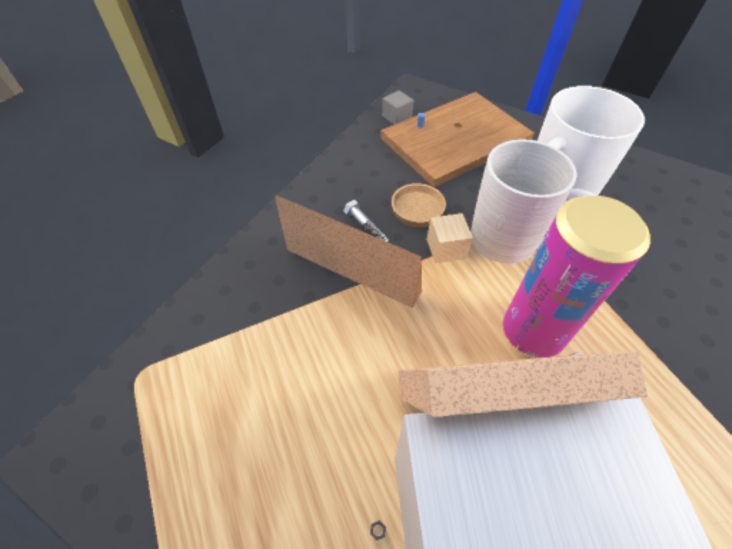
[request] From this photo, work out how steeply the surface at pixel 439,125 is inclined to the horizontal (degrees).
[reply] 0
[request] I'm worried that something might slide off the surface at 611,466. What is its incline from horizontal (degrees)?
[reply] 0
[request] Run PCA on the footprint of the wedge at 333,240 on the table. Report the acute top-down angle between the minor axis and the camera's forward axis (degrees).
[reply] 29
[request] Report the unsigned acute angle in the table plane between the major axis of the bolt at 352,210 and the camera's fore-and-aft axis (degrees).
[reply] 35
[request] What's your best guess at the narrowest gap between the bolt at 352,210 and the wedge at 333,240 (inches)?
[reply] 0.9
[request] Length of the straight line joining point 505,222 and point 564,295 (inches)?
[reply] 4.1
